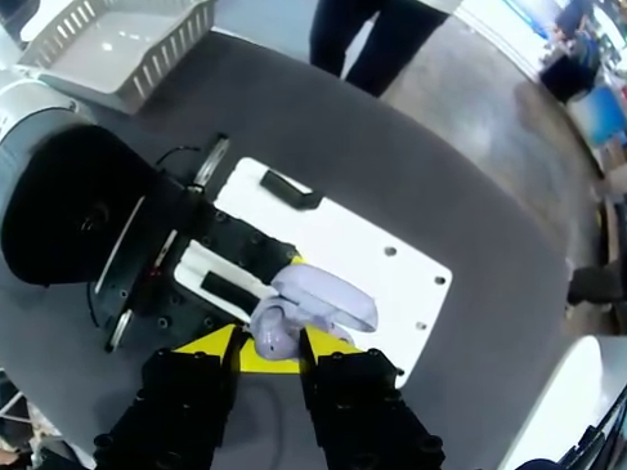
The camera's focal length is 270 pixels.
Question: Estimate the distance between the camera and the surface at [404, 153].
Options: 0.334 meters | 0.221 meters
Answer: 0.334 meters

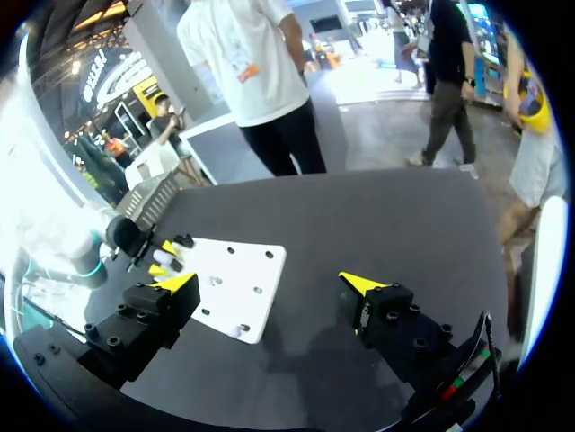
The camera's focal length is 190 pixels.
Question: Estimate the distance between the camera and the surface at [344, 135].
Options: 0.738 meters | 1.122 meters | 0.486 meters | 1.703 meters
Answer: 1.703 meters

